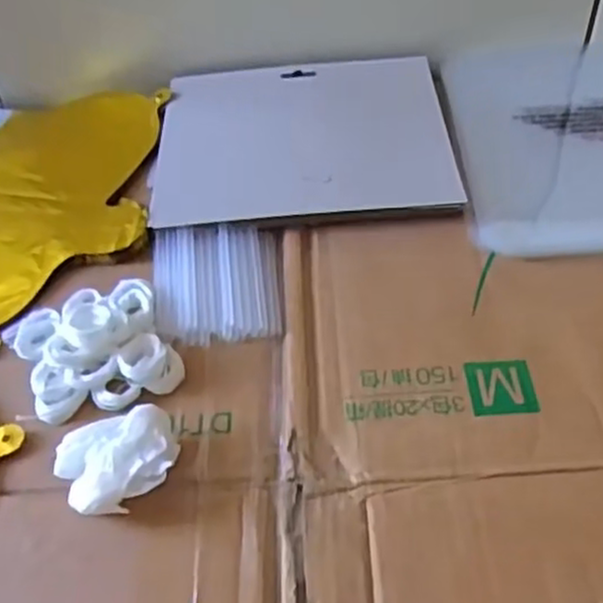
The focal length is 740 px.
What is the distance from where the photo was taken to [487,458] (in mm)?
350

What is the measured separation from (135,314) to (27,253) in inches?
3.86

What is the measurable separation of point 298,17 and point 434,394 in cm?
52.7

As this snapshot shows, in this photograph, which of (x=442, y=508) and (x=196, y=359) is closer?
(x=442, y=508)

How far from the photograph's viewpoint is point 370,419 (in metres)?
0.372

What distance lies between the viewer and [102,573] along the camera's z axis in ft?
1.079

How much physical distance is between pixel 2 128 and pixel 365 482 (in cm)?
40.6

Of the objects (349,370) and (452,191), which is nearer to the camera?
(349,370)

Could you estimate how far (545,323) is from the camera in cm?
40.7

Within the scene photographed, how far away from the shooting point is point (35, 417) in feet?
1.256

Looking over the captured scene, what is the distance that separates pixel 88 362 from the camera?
38.8cm

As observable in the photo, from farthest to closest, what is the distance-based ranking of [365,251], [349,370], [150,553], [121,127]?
[121,127] → [365,251] → [349,370] → [150,553]

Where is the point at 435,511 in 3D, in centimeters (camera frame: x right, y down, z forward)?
(6.2, 9.7, 33.7)

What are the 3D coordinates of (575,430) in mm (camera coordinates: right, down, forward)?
(135, 63, 358)

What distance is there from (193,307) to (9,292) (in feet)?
0.376

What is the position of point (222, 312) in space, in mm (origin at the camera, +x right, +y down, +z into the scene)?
(-45, 6, 420)

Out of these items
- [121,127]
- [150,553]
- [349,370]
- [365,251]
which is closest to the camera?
[150,553]

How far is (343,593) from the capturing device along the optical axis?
318mm

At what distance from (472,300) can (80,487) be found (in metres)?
0.232

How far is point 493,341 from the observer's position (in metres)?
0.400

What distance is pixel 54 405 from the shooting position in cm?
38.6

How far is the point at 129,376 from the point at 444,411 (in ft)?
0.538
